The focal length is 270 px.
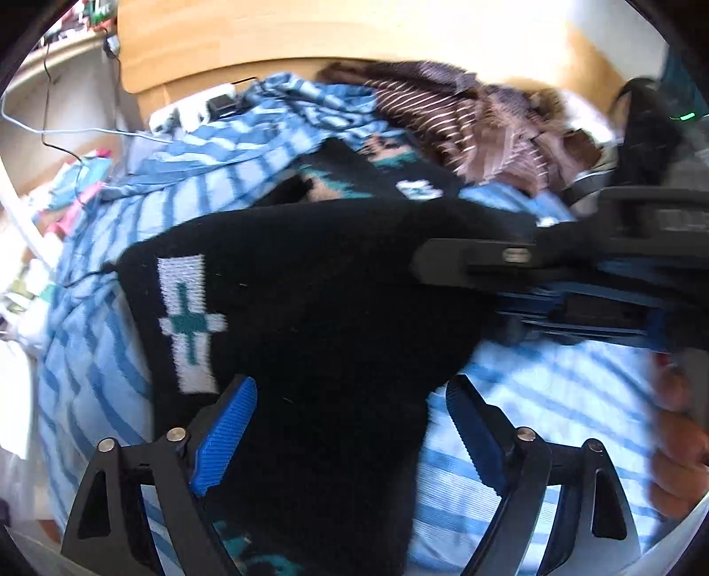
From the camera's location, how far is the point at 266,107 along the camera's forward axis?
305 millimetres

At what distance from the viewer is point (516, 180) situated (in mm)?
334

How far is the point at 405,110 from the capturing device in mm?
347

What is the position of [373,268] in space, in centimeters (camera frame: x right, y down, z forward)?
(1.1, -1.5, 13.7)

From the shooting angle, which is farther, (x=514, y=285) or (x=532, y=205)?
(x=532, y=205)

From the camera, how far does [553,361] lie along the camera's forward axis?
0.212 m

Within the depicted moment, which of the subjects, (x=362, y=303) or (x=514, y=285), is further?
(x=362, y=303)

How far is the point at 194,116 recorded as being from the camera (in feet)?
1.021

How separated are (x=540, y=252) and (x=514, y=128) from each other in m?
0.407

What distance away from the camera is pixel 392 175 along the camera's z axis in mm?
262

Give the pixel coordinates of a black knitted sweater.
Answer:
(309,288)

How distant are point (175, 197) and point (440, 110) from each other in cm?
38.6

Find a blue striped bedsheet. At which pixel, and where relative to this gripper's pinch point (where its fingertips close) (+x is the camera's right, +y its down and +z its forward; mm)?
[553,398], offset (188, 60, 62)

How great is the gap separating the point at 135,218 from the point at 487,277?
313 mm

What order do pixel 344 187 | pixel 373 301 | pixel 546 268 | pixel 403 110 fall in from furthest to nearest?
1. pixel 403 110
2. pixel 344 187
3. pixel 373 301
4. pixel 546 268

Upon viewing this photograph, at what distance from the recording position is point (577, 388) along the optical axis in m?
0.198

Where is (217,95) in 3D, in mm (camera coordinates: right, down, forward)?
(-240, -358, 339)

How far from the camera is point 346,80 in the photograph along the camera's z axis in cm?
37.6

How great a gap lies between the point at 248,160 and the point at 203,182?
0.197 feet
